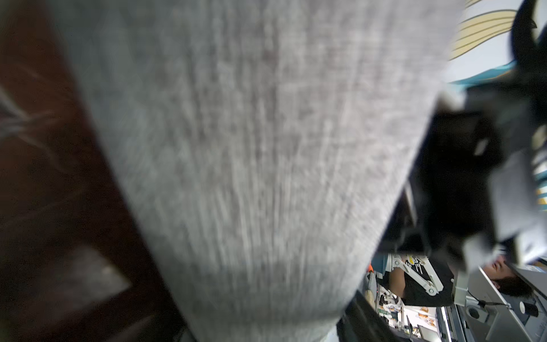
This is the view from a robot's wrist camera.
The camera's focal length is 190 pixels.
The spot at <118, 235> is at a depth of 6.4 centimetres.
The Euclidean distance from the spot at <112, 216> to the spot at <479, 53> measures 72.8 centimetres.
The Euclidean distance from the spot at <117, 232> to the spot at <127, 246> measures 0.6 centimetres.
